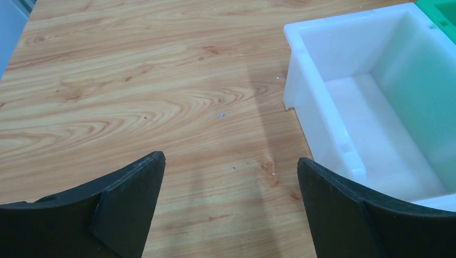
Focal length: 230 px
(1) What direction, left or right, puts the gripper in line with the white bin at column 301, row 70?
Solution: right
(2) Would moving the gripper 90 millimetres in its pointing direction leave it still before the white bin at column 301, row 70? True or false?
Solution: false
